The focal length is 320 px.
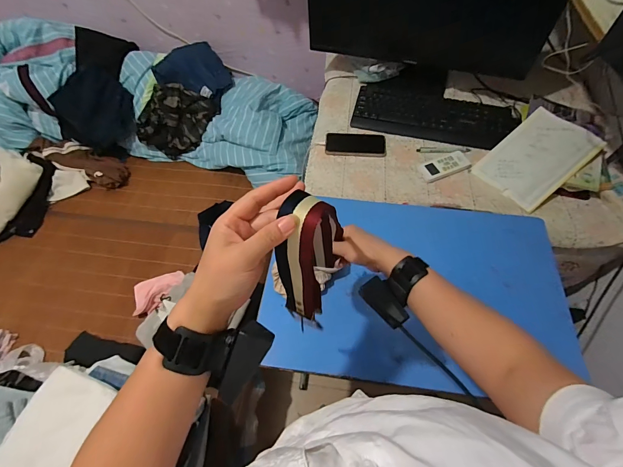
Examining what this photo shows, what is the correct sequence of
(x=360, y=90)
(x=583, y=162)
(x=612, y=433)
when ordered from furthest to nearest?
(x=360, y=90) → (x=583, y=162) → (x=612, y=433)

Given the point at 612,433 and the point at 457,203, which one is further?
the point at 457,203

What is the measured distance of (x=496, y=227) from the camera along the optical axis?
2.353 feet

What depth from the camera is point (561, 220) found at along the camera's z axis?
2.561 ft

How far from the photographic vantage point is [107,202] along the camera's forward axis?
1197mm

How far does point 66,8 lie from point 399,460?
1.893m

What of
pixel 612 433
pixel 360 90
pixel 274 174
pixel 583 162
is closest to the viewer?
pixel 612 433

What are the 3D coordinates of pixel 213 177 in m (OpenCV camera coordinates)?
(-0.390, -0.222, 1.292)

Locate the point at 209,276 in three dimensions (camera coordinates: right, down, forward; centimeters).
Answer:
(-8.6, 3.6, 27.3)

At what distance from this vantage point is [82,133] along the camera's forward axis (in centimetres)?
126.0

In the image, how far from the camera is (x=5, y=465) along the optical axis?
521 millimetres

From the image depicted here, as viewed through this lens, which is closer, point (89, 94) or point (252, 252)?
point (252, 252)

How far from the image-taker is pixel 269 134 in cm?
121.3

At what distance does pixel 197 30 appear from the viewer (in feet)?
4.373

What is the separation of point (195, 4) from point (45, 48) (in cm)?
60.0

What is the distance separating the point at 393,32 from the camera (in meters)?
1.038

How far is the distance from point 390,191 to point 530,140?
1.244 ft

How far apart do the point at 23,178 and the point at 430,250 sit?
141.2cm

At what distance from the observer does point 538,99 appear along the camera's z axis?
2.951ft

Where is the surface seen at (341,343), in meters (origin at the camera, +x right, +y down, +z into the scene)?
(0.056, 0.208, 0.614)

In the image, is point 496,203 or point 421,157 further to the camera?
point 421,157

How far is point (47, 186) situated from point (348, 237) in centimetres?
132.7

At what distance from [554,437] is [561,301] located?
0.493 meters
